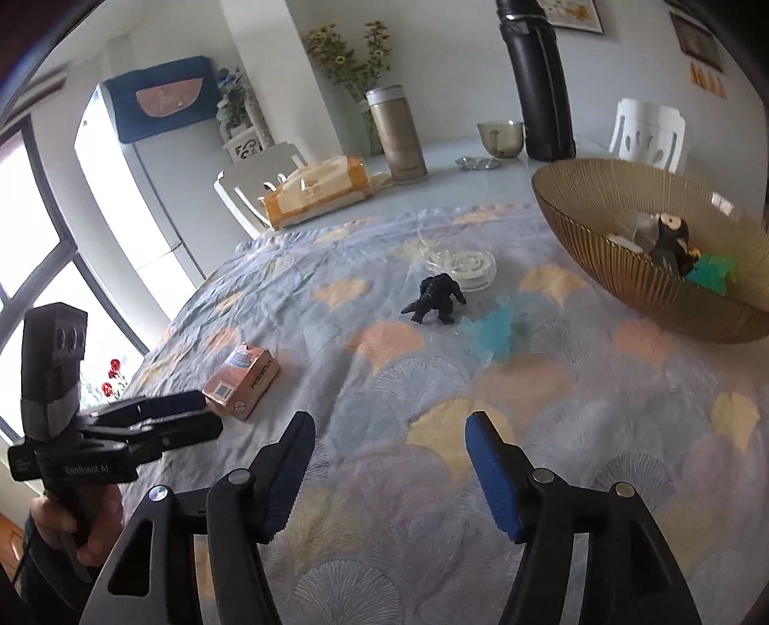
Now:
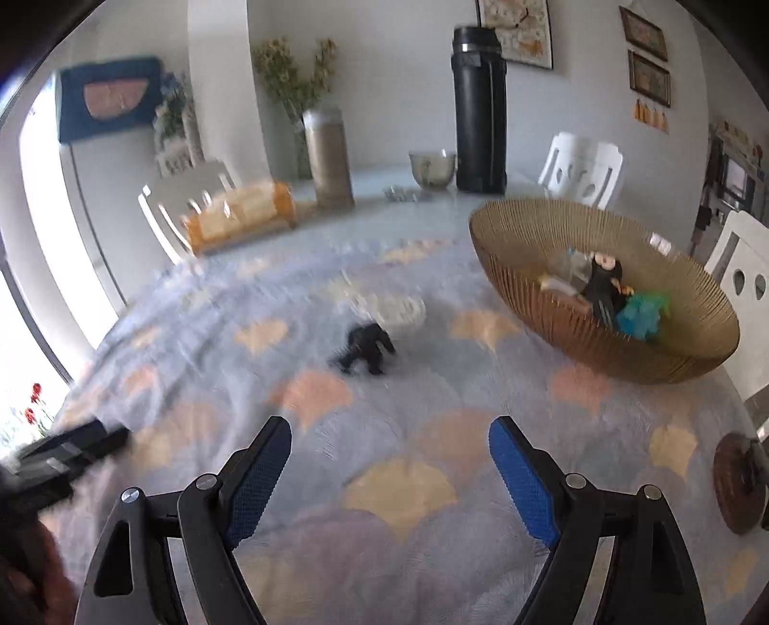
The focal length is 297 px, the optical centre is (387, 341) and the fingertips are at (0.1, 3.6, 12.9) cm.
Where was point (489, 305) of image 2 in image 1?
[558, 261]
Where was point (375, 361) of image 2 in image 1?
[446, 311]
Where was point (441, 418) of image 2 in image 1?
[507, 363]
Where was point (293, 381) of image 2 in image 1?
[369, 330]
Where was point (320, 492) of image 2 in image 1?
[384, 428]
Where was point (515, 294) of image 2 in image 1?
[582, 250]
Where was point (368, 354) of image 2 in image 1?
[440, 304]
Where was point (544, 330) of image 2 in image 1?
[611, 284]
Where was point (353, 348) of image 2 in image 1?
[425, 297]
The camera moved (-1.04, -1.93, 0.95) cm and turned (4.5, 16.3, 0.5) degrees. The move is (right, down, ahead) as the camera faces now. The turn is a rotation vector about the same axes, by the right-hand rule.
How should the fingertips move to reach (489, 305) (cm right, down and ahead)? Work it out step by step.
In image 1: (558, 261)
Lens distortion: too large to triangulate
Depth ≈ 24.9 cm
Right of the camera ≈ 9.0 cm
Down from the camera ≈ -3.2 cm
From the fingertips = (right, down, depth) - fingertips = (9.0, -3.2, 24.9) - (0.1, 3.6, 12.9) = (8.9, -6.8, 12.0) cm
Between the fingers? no
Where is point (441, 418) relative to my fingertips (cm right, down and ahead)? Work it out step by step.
In image 1: (507, 363)
Lens distortion: small
With the camera's turn undone = (507, 363) rotated by (-4.5, -16.3, -0.5) degrees = (417, 384)
Shift in y = 384 - 418 = -34 px
Pixels from centre = 384 - 341 = 43 px
Depth = (focal length * move down - pixels from centre * move ahead) / shift = (297 * (-1.93) - 43 * 0.95) / (-34) = (-573.21 - 40.85) / (-34) = -614.06 / (-34) = 18.1 cm
Right of the camera ≈ 3.4 cm
Down from the camera ≈ 4.9 cm
From the fingertips = (right, down, depth) - fingertips = (3.4, 4.9, 18.1) - (0.1, 3.6, 12.9) = (3.3, 1.3, 5.2) cm
Between the fingers? no
